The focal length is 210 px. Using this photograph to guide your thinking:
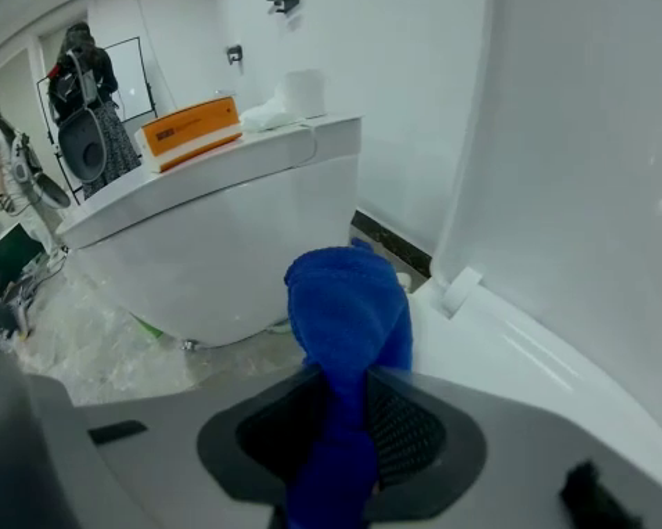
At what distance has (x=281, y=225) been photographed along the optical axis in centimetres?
41.0

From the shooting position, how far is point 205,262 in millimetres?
368

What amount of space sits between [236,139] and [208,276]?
0.861 feet

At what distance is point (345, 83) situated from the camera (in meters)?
0.620

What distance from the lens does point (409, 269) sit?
28.30 inches

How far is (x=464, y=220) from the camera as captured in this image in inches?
4.56

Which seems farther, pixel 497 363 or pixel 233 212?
pixel 233 212

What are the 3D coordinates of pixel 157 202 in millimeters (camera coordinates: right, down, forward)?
(-263, -92, 262)

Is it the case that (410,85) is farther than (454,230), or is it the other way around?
(410,85)

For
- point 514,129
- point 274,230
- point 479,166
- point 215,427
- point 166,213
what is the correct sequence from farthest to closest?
point 274,230
point 166,213
point 479,166
point 514,129
point 215,427

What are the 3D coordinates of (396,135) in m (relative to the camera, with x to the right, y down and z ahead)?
(0.194, -0.393, 0.553)

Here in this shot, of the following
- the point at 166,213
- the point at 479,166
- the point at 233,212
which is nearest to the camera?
the point at 479,166

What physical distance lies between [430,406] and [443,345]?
0.210ft

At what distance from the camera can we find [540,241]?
0.081 m

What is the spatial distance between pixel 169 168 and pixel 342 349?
1.140 ft

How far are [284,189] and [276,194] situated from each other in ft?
0.060

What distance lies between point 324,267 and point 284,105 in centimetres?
41.2

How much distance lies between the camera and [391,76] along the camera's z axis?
1.530ft

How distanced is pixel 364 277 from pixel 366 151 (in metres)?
0.716

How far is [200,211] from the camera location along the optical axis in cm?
30.8

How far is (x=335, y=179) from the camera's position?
0.414 meters

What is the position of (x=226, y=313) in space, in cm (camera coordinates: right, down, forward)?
(-25.4, 11.8, 47.6)
